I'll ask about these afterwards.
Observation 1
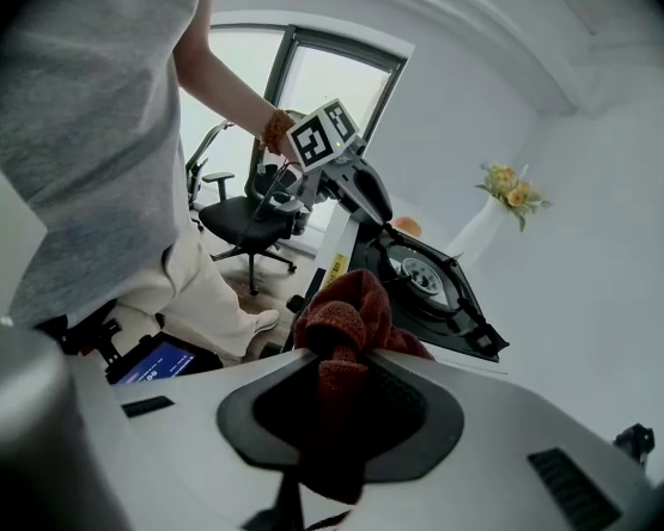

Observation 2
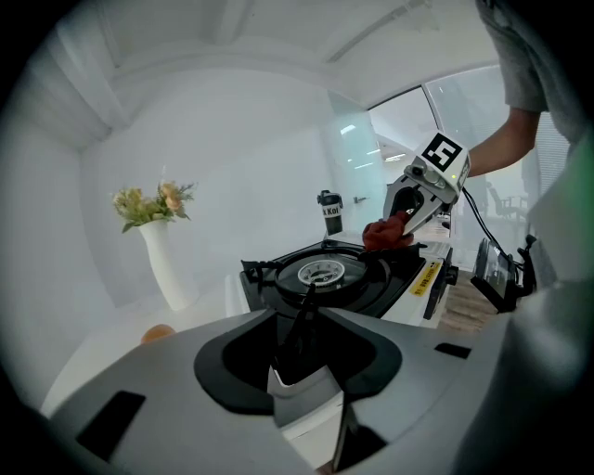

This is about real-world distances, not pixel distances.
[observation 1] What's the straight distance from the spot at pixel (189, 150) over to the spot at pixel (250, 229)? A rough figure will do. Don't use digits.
One hundred fifty-three centimetres

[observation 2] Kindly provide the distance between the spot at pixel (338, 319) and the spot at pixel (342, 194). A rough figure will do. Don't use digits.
One hundred fifty-three centimetres

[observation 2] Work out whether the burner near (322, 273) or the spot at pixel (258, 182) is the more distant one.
The spot at pixel (258, 182)

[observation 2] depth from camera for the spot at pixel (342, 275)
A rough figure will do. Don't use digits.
Eighteen centimetres

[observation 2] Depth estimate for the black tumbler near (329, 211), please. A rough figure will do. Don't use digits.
Fifty-eight centimetres

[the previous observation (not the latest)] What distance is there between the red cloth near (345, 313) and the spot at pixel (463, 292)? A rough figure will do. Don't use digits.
Twenty-three centimetres

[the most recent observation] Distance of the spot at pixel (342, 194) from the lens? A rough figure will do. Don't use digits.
One hundred forty-three centimetres

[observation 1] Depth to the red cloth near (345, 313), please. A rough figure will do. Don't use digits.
Ten centimetres

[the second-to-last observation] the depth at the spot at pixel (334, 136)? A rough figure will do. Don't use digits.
Nineteen centimetres

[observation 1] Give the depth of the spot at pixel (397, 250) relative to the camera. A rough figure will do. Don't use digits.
Twenty-seven centimetres

